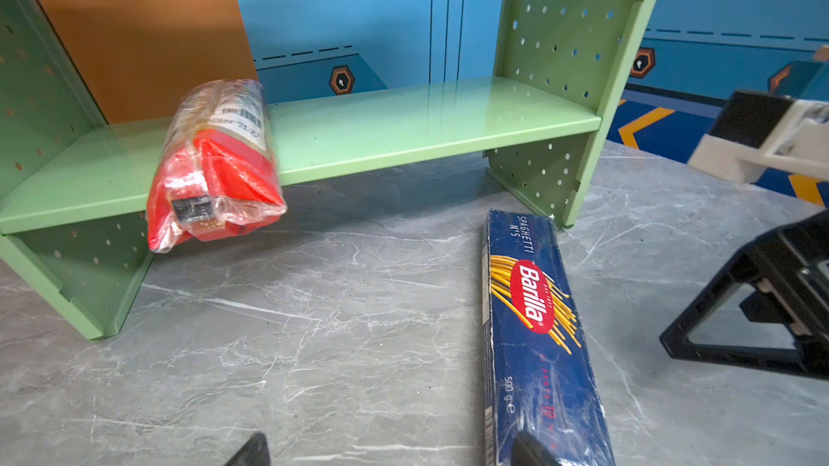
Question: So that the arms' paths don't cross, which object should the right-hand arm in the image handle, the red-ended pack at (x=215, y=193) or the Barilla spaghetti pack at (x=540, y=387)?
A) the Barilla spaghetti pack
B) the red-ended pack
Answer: A)

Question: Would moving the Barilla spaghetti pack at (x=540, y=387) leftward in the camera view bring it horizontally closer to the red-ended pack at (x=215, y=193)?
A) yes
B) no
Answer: A)

